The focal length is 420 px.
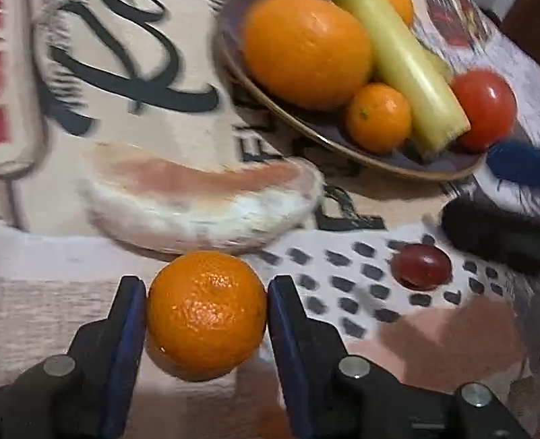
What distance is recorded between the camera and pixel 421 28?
334 millimetres

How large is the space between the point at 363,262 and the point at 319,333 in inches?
3.73

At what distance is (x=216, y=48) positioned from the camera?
23.2 cm

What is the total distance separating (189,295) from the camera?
0.363 ft

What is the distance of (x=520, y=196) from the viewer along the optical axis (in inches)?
10.14

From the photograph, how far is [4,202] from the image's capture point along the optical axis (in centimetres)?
14.9

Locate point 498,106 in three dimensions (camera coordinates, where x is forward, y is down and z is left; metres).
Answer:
(0.212, -0.062, -0.137)

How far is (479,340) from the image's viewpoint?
0.177 m

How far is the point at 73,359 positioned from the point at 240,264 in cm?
5.8

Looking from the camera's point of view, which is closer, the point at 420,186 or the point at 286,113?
the point at 286,113

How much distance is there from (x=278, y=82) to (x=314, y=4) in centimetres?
4.4

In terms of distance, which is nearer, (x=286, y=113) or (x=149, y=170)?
(x=149, y=170)

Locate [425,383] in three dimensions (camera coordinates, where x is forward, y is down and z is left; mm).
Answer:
(159, 70, -68)

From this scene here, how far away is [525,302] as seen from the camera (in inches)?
7.96

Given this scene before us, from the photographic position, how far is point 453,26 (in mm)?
360

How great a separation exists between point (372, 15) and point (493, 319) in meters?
0.173

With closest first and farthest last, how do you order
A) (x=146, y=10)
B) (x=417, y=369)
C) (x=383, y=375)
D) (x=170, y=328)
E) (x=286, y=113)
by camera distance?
(x=383, y=375) < (x=170, y=328) < (x=417, y=369) < (x=286, y=113) < (x=146, y=10)
